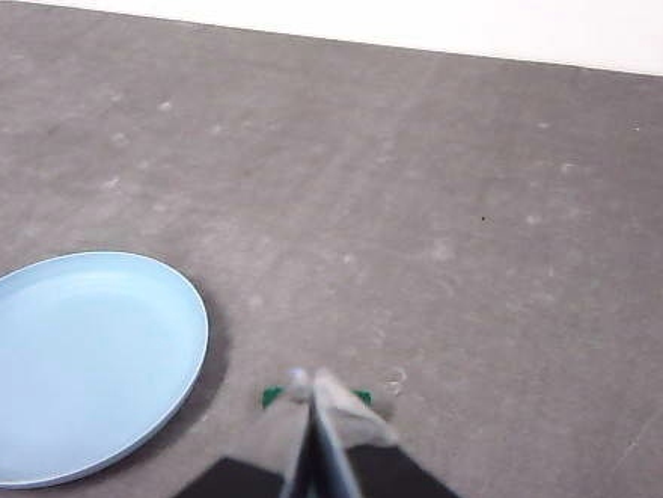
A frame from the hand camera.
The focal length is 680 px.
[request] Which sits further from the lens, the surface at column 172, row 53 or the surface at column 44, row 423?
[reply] surface at column 172, row 53
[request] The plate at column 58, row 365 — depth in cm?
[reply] 47.3
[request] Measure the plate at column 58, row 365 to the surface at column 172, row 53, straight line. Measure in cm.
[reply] 48.4
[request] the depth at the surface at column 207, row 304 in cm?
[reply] 52.0
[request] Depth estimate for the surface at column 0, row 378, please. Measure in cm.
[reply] 46.6
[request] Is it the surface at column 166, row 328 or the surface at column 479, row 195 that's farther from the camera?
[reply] surface at column 479, row 195
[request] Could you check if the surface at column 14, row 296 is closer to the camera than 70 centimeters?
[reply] Yes.
